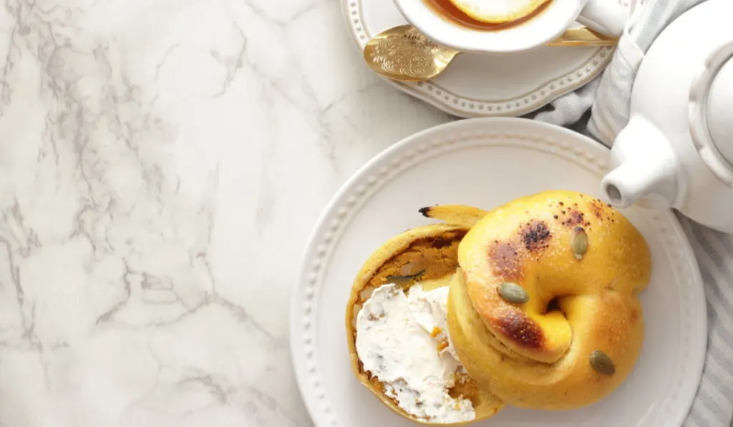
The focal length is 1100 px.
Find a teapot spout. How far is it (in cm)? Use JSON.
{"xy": [641, 169], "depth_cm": 48.3}
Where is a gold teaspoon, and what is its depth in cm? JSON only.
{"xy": [434, 57], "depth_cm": 57.8}
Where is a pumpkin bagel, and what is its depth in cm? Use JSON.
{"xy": [549, 300], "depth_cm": 55.0}
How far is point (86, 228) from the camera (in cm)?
62.4
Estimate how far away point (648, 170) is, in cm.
48.3
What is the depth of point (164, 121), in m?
0.620
